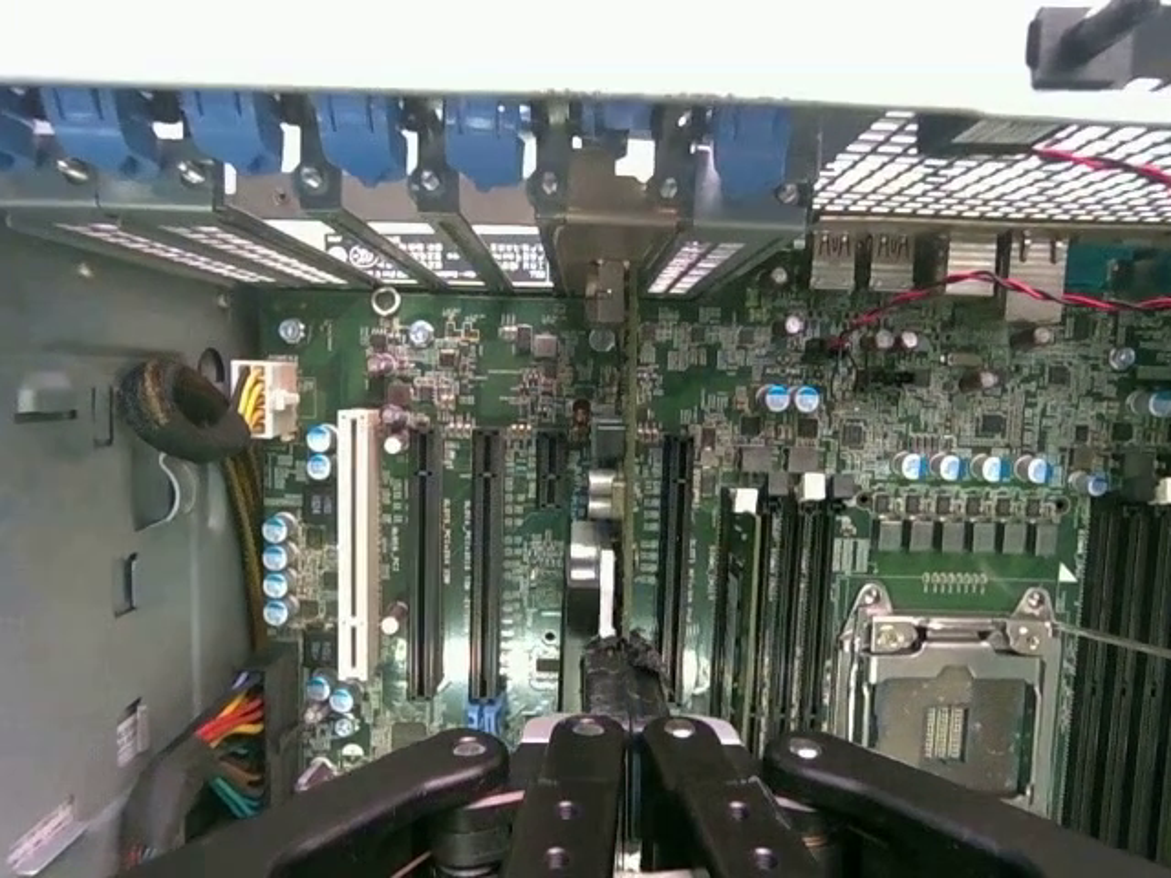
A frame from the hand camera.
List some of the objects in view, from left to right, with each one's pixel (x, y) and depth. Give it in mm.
blue plastic latch: [110, 130], 126 mm
colorful wire bundle: [235, 734], 240 mm
blue plastic latch: [242, 130], 127 mm
blue capacitor: [275, 586], 263 mm
blue capacitor: [275, 613], 264 mm
white power connector: [279, 401], 245 mm
white PCI slot: [357, 454], 255 mm
blue plastic latch: [361, 136], 126 mm
black PCI slot: [423, 547], 270 mm
blue plastic latch: [482, 716], 267 mm
blue plastic latch: [483, 141], 125 mm
black PCI slot: [487, 503], 269 mm
black RAM slot: [551, 449], 265 mm
black RAM slot: [677, 452], 264 mm
blue plastic latch: [749, 143], 122 mm
blue capacitor: [773, 397], 260 mm
blue capacitor: [807, 399], 258 mm
green motherboard: [866, 535], 271 mm
black PCI slot: [1118, 781], 279 mm

